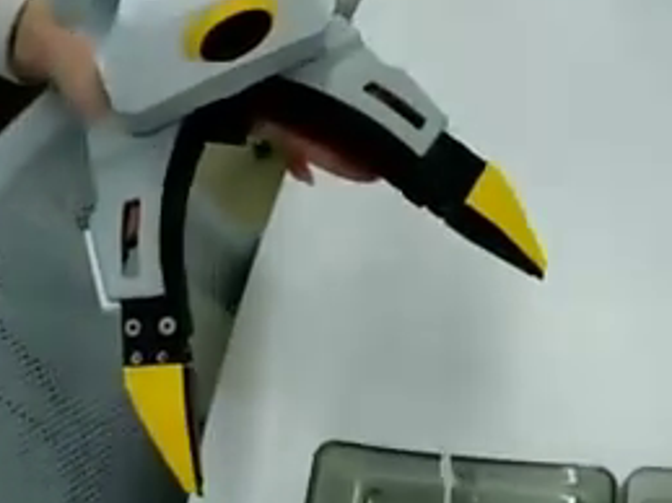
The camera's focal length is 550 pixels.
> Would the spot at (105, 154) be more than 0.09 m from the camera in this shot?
Yes
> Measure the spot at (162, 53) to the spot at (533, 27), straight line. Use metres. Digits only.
0.362
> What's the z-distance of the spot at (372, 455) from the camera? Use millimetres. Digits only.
198
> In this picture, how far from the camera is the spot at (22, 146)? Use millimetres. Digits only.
236
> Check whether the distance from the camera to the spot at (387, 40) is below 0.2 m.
No
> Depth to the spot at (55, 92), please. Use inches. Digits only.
9.6
